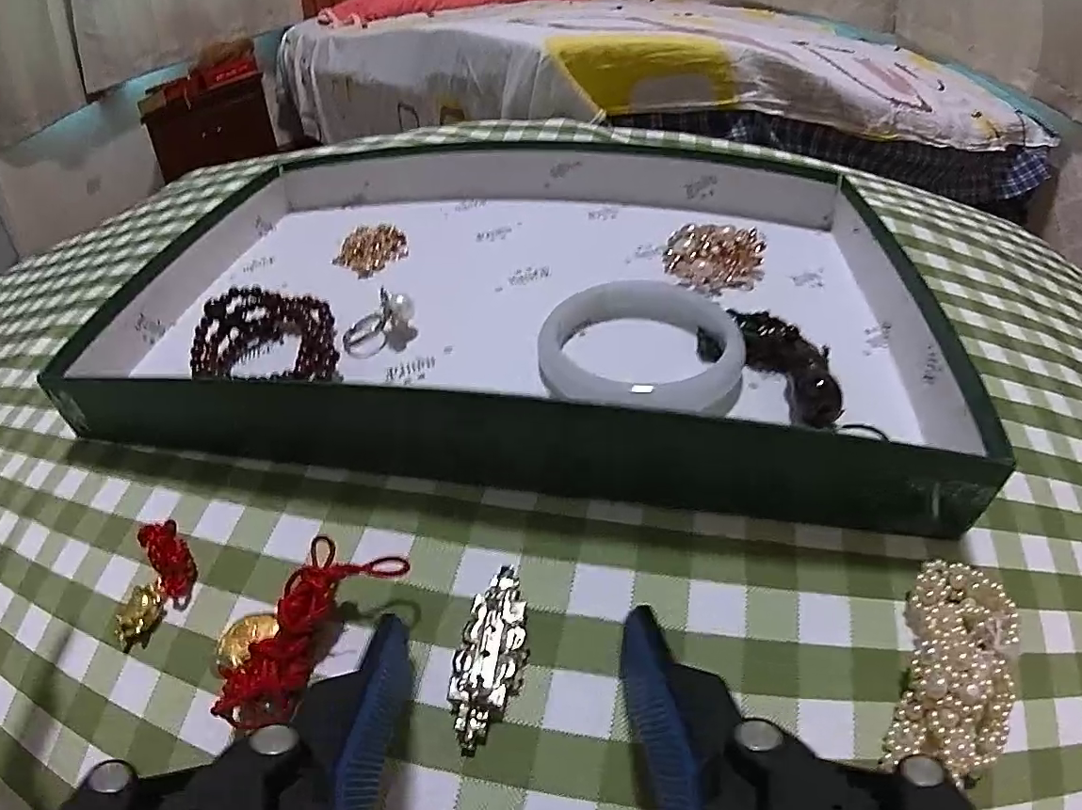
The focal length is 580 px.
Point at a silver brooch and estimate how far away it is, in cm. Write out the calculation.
Position in the image: (489, 655)
Edge pixels: (455, 651), (524, 670)
Apparent size = √((524 − 455)² + (670 − 651)²) = 72 px
Actual size ≈ 1.6 cm
Depth = focal length × actual size ÷ apparent size = 580 × 1.6 ÷ 72 = 12.9 cm
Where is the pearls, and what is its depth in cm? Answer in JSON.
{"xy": [953, 670], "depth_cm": 9.7}
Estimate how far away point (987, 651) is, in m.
0.097
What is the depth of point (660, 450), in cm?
13.3
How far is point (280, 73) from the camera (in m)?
1.732
